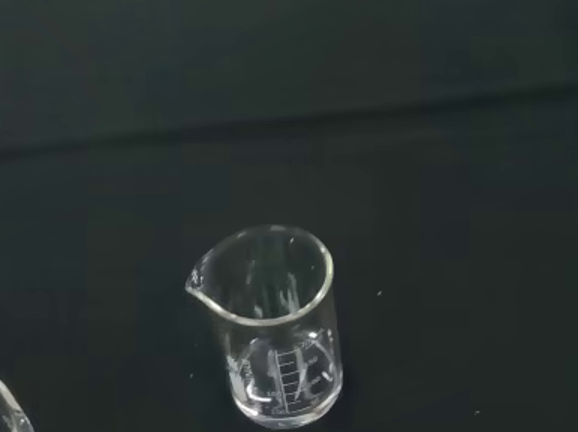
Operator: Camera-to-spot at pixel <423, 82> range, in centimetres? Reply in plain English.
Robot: Roughly 72.7 cm from the viewpoint.
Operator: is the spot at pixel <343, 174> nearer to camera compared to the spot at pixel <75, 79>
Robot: yes
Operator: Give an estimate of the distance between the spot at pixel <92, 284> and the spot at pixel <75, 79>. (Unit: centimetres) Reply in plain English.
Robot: 25.0 cm
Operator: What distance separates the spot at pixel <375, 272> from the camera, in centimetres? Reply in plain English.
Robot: Roughly 58.2 cm from the viewpoint.
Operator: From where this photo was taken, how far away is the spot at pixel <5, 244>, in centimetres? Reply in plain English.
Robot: About 64.1 cm from the camera.
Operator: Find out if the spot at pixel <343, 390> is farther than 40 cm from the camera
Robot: yes
